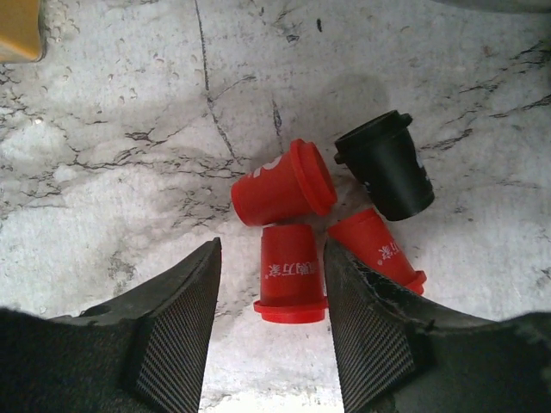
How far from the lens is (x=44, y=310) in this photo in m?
0.204

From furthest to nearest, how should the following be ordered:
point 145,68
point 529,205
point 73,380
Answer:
point 145,68, point 529,205, point 73,380

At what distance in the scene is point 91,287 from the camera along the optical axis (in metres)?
0.198

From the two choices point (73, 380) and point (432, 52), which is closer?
point (73, 380)

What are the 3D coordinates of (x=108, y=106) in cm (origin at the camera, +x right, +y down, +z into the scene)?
(-9.5, -5.7, 18.8)

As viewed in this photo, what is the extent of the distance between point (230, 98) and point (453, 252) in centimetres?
13.7

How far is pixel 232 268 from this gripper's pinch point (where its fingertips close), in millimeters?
42

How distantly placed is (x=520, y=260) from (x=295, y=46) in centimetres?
15.1

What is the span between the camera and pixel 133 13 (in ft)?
0.596

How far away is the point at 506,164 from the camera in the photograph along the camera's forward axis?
0.158 metres

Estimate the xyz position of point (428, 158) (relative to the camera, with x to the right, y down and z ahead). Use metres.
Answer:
(0.073, -0.024, 0.164)

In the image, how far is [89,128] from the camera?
19.1cm

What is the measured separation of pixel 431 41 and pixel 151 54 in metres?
0.144

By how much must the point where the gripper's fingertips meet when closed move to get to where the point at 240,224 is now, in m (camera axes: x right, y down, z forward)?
(-0.014, -0.009, 0.032)

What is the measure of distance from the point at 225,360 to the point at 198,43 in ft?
0.568

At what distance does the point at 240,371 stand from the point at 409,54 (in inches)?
7.34

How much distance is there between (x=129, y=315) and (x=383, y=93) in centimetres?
14.9

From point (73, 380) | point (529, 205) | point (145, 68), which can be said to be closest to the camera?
point (73, 380)

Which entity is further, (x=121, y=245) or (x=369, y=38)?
(x=121, y=245)

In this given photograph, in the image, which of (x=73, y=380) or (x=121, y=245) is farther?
(x=121, y=245)

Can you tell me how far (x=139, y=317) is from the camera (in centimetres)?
6.6

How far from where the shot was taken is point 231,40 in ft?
0.572

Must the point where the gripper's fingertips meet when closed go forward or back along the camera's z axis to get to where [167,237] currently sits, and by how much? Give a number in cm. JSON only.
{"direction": "forward", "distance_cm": 3.9}

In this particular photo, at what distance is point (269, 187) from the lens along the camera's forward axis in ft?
0.486

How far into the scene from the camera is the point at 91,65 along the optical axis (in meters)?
0.188

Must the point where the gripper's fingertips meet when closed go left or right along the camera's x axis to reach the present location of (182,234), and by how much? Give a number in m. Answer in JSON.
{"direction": "left", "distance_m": 0.046}

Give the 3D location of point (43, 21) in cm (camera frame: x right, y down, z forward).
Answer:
(-13.2, -10.5, 18.9)
